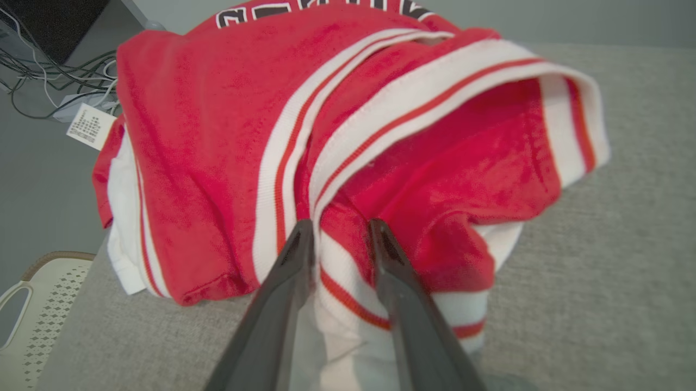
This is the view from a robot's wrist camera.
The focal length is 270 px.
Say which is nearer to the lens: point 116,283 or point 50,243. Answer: point 116,283
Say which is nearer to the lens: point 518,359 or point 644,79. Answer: point 518,359
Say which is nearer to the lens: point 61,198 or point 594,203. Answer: point 594,203
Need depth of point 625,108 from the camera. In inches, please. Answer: 4.2
